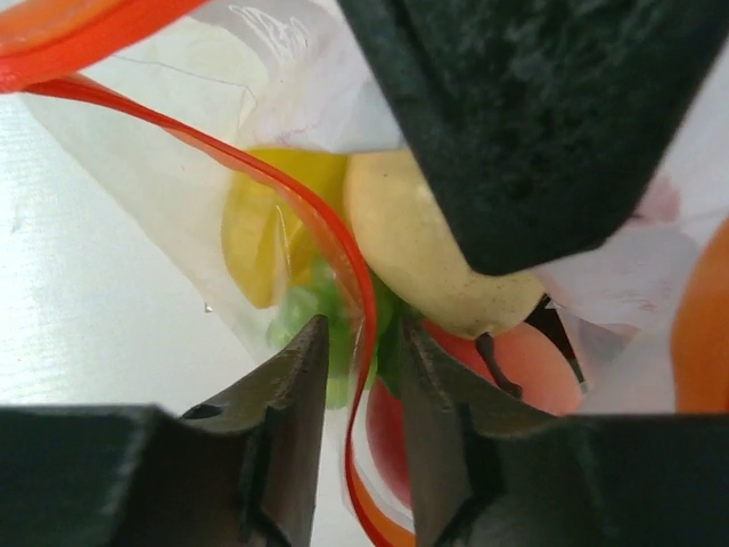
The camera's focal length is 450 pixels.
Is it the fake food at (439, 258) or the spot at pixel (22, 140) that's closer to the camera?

The fake food at (439, 258)

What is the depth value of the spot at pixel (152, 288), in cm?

20.1 centimetres

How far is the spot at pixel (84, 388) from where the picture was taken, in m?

0.192 metres

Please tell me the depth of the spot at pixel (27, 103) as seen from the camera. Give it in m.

0.188 metres

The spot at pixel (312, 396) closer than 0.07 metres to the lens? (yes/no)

No

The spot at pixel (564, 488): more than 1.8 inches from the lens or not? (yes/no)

No

